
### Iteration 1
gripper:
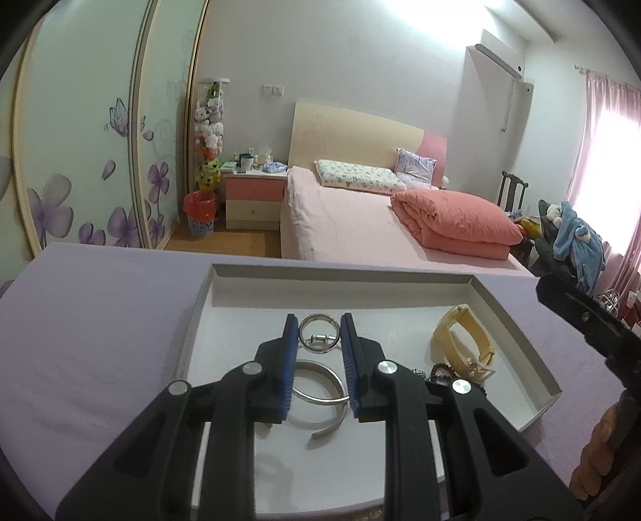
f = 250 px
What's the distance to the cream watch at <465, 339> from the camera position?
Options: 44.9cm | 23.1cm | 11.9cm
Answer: 23.1cm
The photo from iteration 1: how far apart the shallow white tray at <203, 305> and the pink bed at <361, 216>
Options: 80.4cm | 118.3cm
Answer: 118.3cm

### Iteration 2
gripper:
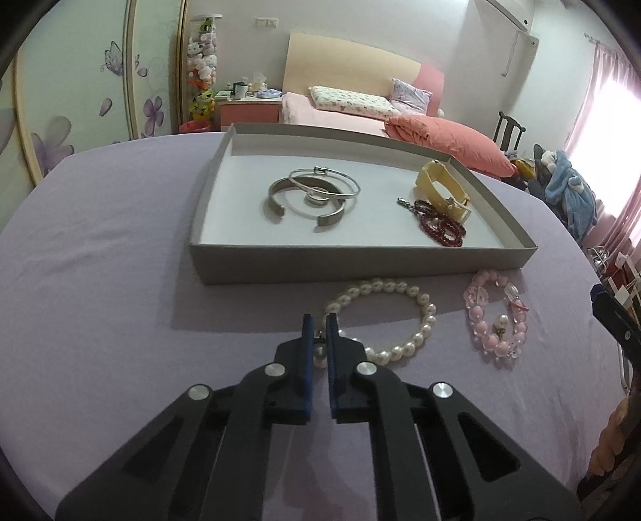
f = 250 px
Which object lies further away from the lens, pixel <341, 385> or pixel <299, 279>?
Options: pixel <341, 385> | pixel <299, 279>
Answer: pixel <299, 279>
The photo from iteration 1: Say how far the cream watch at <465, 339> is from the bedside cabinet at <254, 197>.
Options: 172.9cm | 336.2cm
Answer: 172.9cm
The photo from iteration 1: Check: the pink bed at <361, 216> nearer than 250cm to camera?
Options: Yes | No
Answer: Yes
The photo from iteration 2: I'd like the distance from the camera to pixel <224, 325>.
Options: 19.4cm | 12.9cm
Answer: 12.9cm
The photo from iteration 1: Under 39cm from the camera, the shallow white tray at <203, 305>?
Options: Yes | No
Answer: Yes
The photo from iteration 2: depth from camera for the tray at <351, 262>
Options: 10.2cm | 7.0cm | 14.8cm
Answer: 14.8cm
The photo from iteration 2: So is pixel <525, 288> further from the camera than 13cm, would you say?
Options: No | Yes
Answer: Yes
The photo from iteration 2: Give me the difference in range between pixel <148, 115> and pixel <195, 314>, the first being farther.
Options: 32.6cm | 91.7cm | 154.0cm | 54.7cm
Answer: 91.7cm
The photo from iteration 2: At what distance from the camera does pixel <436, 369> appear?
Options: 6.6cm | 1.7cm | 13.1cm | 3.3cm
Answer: 13.1cm
